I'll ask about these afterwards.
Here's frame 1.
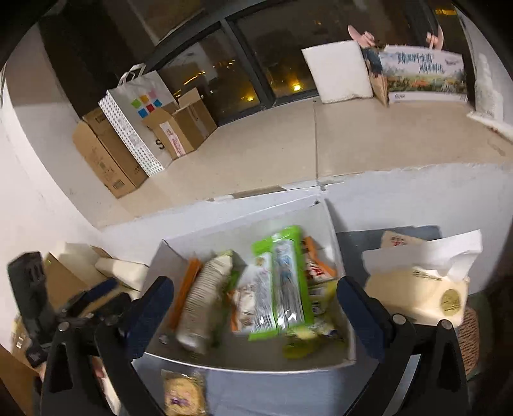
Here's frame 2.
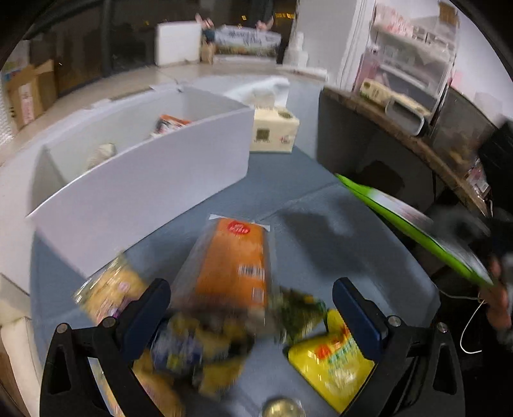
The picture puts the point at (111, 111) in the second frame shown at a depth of 233 mm.
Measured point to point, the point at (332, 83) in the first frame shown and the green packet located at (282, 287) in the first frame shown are 529 mm apart.
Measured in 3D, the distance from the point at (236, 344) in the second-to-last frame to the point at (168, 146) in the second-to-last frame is 681 mm.
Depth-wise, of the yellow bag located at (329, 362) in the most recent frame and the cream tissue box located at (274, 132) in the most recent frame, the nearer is the yellow bag.
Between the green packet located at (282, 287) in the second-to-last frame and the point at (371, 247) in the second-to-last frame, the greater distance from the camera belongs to the point at (371, 247) in the second-to-last frame.
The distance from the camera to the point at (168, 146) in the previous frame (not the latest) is 653 mm.
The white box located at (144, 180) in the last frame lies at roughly 171 mm from the camera.
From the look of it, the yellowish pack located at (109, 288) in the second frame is 156 mm from the camera.
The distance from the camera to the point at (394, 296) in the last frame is 210 mm.
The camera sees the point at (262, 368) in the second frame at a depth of 150 mm.
